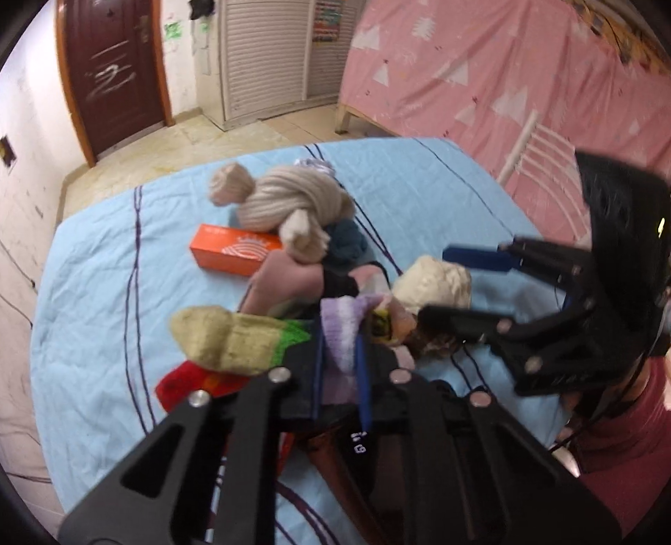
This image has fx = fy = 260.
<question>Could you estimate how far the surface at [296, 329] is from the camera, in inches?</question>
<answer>4 in</answer>
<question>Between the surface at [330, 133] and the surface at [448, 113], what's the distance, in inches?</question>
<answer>37 in</answer>
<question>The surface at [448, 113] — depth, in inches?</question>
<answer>44 in</answer>
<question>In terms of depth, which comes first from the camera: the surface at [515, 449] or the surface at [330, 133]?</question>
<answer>the surface at [515, 449]</answer>
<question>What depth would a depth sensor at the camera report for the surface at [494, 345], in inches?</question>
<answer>4 in</answer>
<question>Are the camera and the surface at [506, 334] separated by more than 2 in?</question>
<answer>yes</answer>
